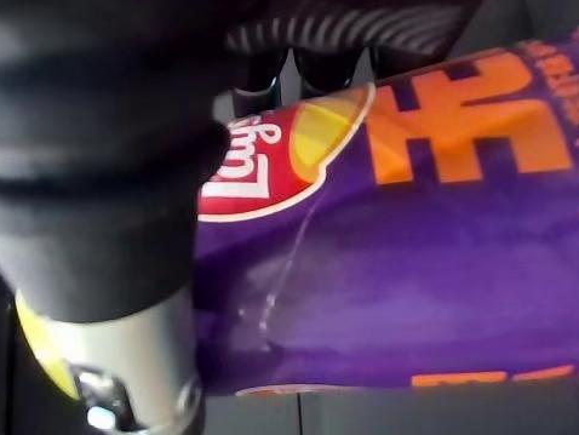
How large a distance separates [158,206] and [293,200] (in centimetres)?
3.7

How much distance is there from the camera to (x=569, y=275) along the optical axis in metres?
0.073

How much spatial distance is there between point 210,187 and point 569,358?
0.275 feet

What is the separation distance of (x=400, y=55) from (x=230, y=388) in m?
0.093

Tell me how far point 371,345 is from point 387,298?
0.036ft

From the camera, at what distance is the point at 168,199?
5.3 cm

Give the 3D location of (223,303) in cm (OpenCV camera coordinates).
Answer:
(-1.5, 1.9, 8.1)

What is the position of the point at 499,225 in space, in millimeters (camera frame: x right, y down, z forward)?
(41, 2, 75)

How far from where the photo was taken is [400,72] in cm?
10.7

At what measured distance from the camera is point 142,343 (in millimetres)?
66

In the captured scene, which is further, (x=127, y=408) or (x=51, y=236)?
(x=127, y=408)

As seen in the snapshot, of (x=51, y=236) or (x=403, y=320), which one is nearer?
(x=51, y=236)

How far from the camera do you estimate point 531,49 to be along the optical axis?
8.9cm

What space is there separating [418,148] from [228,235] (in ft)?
0.148

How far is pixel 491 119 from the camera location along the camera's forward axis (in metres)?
0.080

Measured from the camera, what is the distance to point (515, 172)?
0.253ft

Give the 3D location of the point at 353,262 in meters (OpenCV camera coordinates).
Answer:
(0.013, 0.010, 0.079)

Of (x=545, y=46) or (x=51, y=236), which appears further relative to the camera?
(x=545, y=46)

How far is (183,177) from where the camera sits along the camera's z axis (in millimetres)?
53

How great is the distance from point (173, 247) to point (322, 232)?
0.034m

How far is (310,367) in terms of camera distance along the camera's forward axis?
3.21 inches
